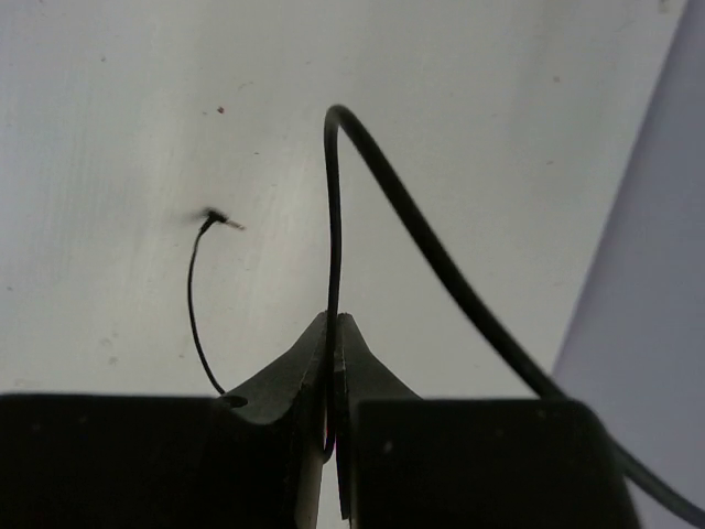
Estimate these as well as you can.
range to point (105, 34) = 0.263 metres
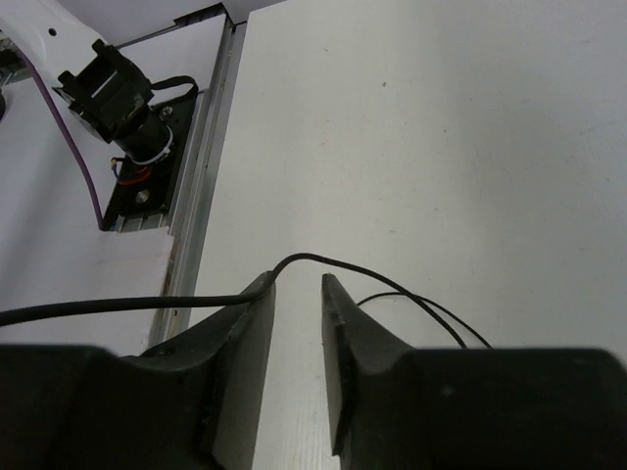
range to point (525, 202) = 0.327 metres
